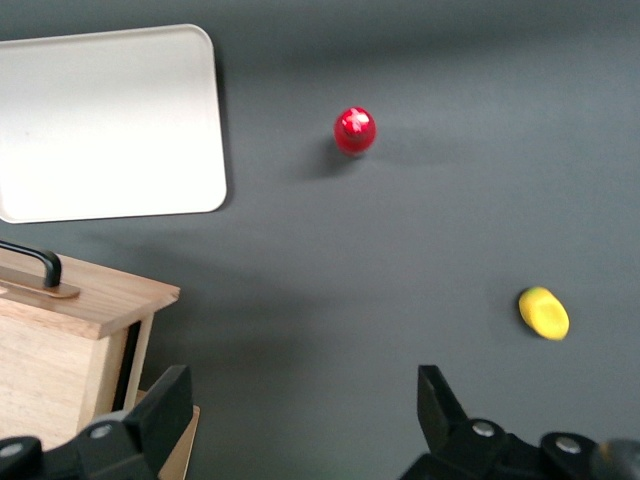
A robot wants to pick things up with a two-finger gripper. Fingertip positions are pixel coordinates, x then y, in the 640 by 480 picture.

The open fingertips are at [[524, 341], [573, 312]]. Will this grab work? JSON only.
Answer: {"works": true}

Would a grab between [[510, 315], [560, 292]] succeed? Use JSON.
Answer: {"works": true}

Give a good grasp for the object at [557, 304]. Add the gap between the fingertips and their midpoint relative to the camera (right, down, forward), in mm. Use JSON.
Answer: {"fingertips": [[516, 325], [562, 298]], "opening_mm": 79, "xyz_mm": [328, 110, 586]}

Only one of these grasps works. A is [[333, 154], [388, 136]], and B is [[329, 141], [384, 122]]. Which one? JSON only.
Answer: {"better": "B", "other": "slips"}

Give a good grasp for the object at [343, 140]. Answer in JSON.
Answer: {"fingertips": [[330, 127], [378, 135]]}

